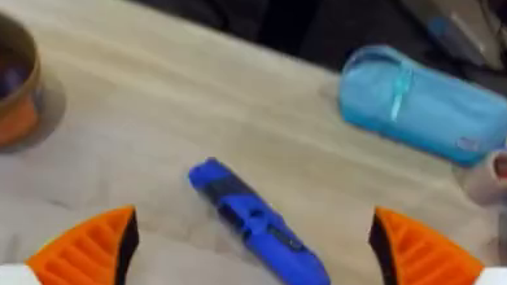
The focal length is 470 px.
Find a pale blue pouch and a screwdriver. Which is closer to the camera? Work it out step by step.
Pale blue pouch: pixel (423, 105), depth ≈ 60.7 cm
Screwdriver: pixel (261, 232), depth ≈ 50.6 cm
Depths: 50.6 < 60.7
Closer to the camera: screwdriver
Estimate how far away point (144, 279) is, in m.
0.52
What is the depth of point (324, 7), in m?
1.85
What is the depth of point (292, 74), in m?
0.67
